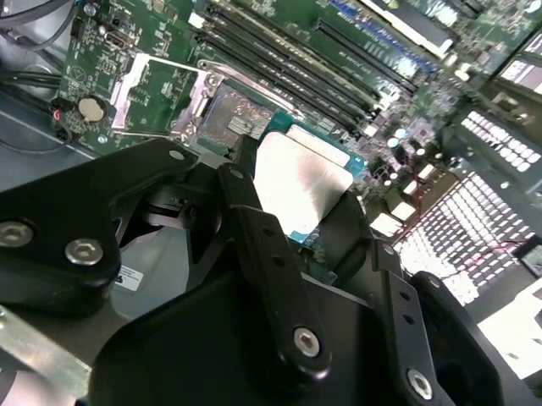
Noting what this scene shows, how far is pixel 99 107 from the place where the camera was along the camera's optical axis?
0.900ft

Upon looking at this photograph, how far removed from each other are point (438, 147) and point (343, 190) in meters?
0.17

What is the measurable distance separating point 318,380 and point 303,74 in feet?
0.77

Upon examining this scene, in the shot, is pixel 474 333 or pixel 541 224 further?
pixel 541 224

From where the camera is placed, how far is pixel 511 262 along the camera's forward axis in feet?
0.59

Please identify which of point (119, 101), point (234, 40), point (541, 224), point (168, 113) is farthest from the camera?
point (168, 113)

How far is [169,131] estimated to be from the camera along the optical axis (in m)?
0.29

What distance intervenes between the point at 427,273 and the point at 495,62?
21.1cm

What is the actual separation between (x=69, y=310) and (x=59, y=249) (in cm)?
1.2

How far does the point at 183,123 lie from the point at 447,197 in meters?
0.22

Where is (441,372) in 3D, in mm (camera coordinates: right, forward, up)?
(49, 94, -49)

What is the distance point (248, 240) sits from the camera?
0.08 meters

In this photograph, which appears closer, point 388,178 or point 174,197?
point 174,197

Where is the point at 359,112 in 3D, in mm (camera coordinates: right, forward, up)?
(71, 266, 70)

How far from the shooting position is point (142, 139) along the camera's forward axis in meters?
0.29

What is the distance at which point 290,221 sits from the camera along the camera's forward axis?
16.3cm

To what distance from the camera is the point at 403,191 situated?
0.29 meters

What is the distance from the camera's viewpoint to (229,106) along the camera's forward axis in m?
0.27

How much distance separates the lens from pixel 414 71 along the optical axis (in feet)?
0.82

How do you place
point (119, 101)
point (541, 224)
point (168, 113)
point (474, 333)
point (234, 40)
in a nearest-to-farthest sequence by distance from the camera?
point (474, 333), point (541, 224), point (119, 101), point (234, 40), point (168, 113)

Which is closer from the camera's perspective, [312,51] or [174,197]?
[174,197]

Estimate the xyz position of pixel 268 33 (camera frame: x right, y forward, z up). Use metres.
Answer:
(-0.001, 0.240, 0.120)

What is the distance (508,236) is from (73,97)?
0.33m
